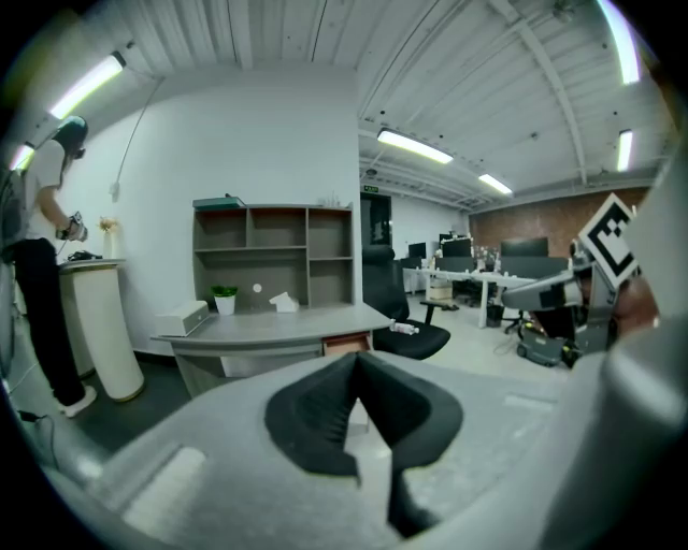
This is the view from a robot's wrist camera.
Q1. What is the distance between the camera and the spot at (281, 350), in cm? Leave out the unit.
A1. 53.2

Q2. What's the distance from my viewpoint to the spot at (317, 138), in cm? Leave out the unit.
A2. 88.6

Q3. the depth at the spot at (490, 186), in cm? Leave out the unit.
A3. 283.5

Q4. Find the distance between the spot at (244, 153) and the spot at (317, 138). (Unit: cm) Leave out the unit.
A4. 48.0

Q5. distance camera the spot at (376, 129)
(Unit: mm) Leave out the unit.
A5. 1711

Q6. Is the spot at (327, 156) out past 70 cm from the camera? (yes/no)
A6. yes

